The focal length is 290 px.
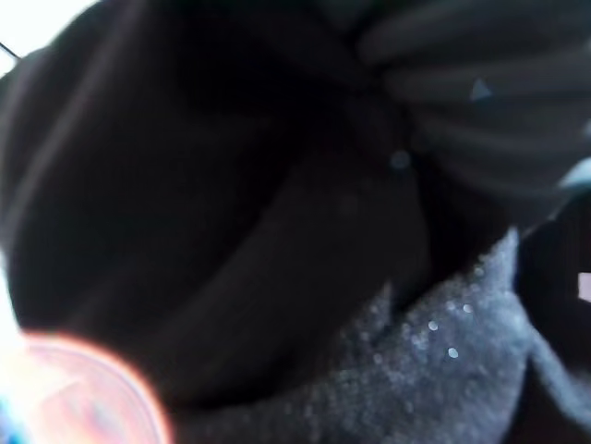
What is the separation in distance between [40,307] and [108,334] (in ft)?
0.057

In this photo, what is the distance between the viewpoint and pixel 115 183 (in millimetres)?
68

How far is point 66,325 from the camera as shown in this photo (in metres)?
0.066

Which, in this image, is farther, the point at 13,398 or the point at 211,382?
the point at 13,398

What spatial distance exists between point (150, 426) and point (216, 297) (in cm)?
3.0

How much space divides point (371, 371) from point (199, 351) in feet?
0.125

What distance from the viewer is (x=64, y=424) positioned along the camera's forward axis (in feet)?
0.270

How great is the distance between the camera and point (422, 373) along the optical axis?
64 mm

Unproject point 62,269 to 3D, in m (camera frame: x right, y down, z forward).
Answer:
(-0.055, 0.007, 0.066)

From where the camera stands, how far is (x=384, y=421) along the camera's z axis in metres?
0.063

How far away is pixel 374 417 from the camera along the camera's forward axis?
0.062 m

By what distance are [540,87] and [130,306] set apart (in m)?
0.094

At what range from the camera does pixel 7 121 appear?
0.073 m

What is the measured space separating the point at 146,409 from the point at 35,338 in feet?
0.101

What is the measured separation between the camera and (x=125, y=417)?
64 mm

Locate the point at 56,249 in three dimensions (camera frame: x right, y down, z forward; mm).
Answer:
(-56, 2, 66)

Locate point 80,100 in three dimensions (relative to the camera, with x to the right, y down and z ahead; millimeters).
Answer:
(-51, -32, 66)

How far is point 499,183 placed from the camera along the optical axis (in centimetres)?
6.7

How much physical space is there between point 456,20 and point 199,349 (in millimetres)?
79
